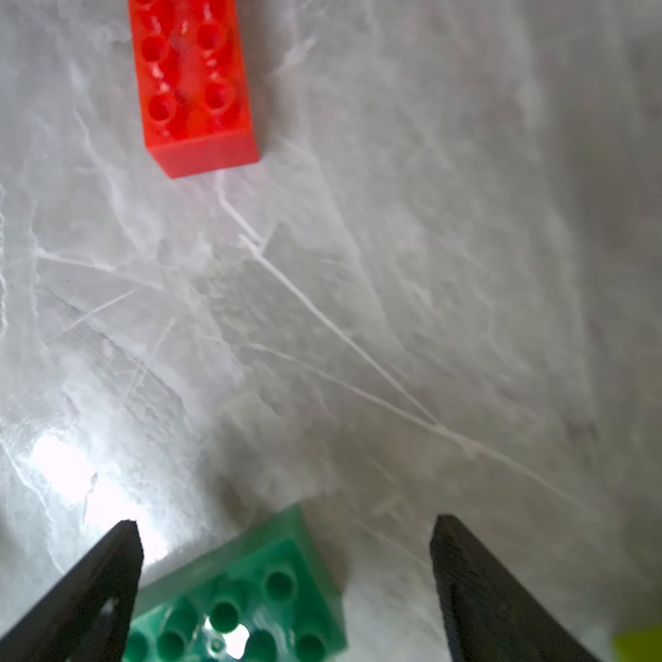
Before grasping the dark green brick seen at [237, 603], what lateral and vertical alignment move is needed in centimetres? Shift 1.1 centimetres left and 1.7 centimetres down.
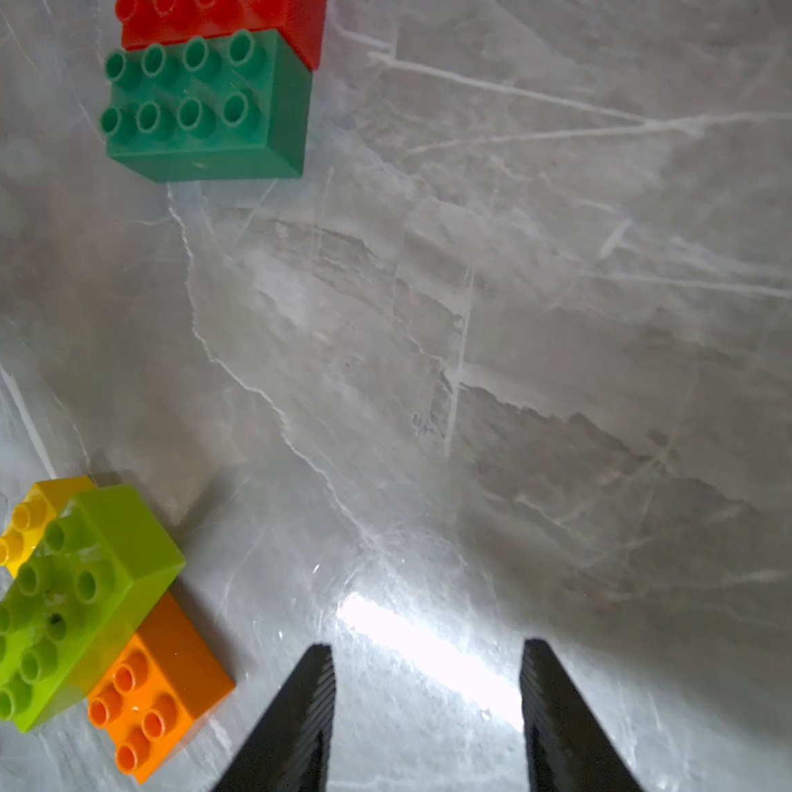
Before grasping the dark green brick seen at [204, 106], what lateral and vertical alignment move is needed in centimetres? Shift 6.4 centimetres left and 10.2 centimetres up.
